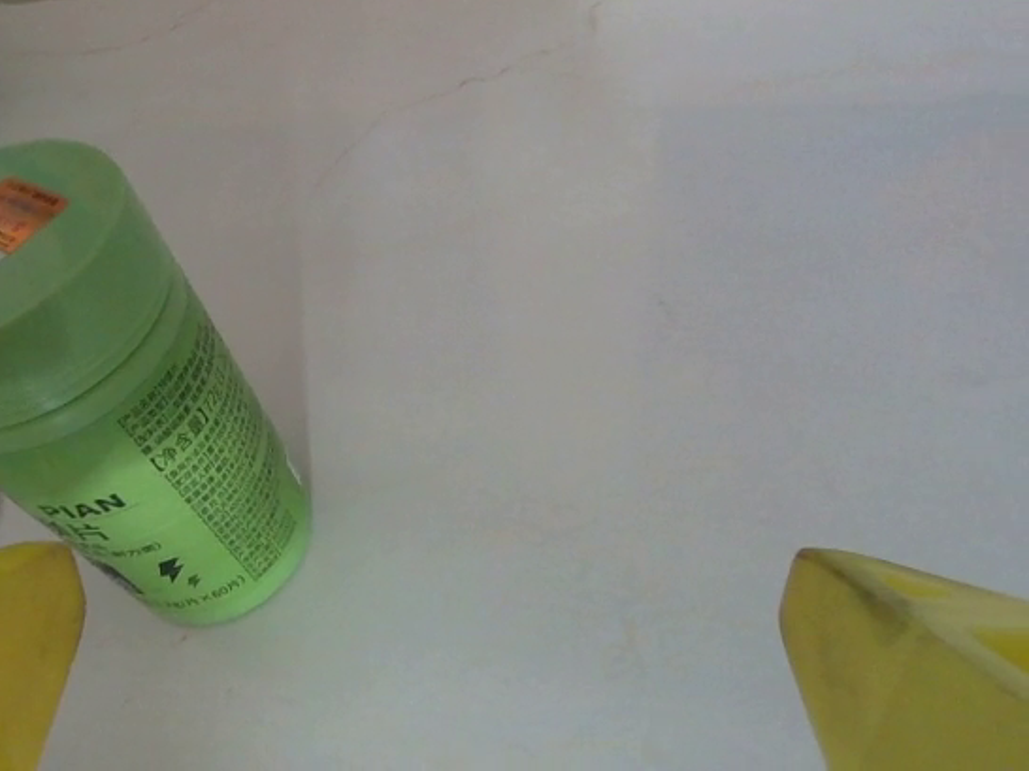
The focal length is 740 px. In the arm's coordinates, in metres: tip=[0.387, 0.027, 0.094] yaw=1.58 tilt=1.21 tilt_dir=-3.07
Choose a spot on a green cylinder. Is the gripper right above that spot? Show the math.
Green cylinder: pixel (14, 300)
Spot straight below the gripper: (491, 735)
Gap right in the picture ~ -0.054 m
Gap up in the picture ~ 0.031 m
Picture right, in the arm's axes = (cos(yaw), sin(yaw)) = (cos(1.58), sin(1.58)) = (-0.009, 1.000)
Picture up, in the arm's axes = (-sin(yaw), cos(yaw)) = (-1.000, -0.009)
Move = gap right * picture right + gap up * picture up = -0.054 * (-0.009, 1.000) + 0.031 * (-1.000, -0.009) = (-0.031, -0.054) m
New position = tip + move = (0.387, 0.027) + (-0.031, -0.054) = (0.356, -0.027) m
Length of the move = sqrt((-0.031)**2 + (-0.054)**2) = 0.062 m
Lined up (within 0.02 m)? 0.062 >= 0.02, so no
